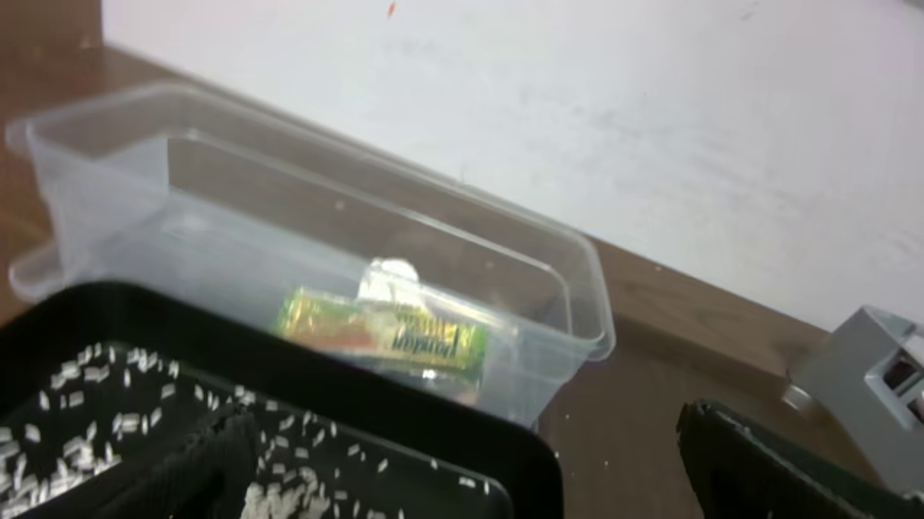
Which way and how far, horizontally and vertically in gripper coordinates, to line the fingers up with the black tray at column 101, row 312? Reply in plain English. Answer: Move 197 mm left and 63 mm down.
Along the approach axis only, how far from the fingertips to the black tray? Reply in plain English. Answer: The black tray: 142 mm.
